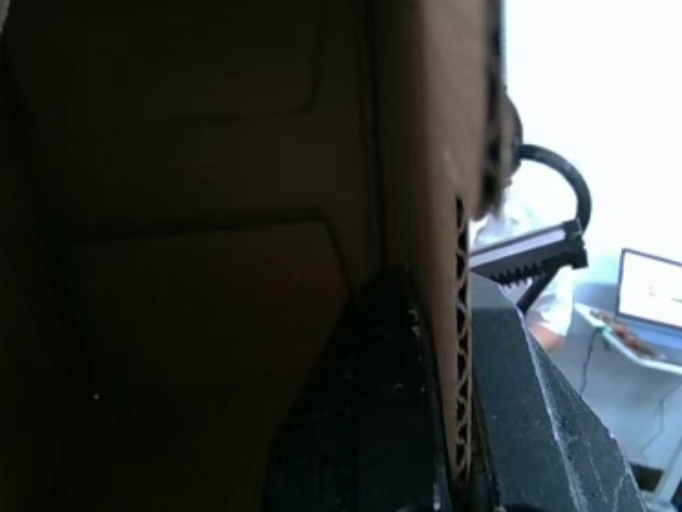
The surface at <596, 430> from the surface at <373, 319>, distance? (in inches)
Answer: The distance is about 1.0 inches.
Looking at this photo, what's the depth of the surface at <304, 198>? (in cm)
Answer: Roughly 13.4 centimeters.
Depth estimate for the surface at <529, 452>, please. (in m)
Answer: The camera is 0.062 meters from the surface at <529, 452>.
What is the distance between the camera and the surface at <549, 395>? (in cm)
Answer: Around 6.9 centimeters.
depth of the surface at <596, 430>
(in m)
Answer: Looks like 0.068 meters.
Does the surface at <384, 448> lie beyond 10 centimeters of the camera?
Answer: no
